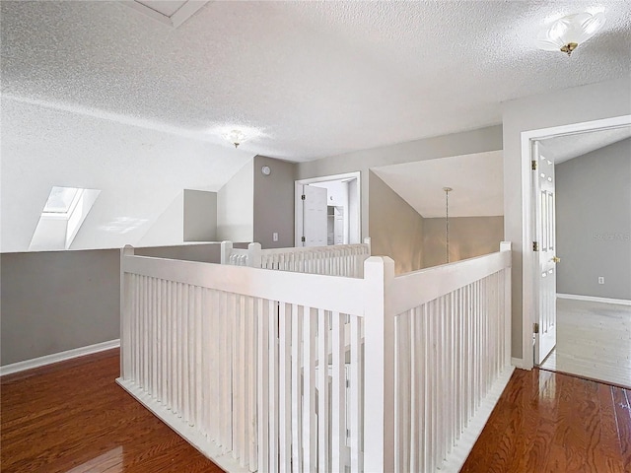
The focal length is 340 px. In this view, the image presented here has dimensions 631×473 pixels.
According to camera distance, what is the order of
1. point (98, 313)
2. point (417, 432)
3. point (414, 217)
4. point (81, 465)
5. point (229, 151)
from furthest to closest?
point (414, 217) → point (229, 151) → point (98, 313) → point (81, 465) → point (417, 432)

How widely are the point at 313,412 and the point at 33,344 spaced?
2.76m

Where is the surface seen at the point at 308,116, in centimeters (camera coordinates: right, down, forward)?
(-7, -110, 312)

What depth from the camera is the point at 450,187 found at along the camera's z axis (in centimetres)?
453

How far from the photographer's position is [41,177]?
11.4ft

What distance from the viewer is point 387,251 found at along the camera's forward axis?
16.1 feet

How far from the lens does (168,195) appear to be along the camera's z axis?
4.67 m

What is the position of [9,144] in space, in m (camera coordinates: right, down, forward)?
(-2.73, -0.82, 3.03)

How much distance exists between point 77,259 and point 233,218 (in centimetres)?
212

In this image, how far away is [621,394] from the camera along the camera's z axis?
228 cm

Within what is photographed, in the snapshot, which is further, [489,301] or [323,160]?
[323,160]

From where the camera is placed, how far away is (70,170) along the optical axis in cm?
355

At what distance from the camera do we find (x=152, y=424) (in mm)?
1941

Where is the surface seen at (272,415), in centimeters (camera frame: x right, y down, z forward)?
(-18, 75, 142)

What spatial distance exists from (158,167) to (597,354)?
16.1ft

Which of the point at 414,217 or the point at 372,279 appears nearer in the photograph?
the point at 372,279

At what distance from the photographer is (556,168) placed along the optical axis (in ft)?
17.4

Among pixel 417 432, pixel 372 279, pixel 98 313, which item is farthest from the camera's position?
pixel 98 313

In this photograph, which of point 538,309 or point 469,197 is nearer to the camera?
point 538,309

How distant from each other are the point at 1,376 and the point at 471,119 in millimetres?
4517

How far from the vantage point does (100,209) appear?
4.21 metres

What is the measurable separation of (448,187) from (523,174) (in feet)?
5.86

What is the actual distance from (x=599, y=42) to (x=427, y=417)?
225 centimetres
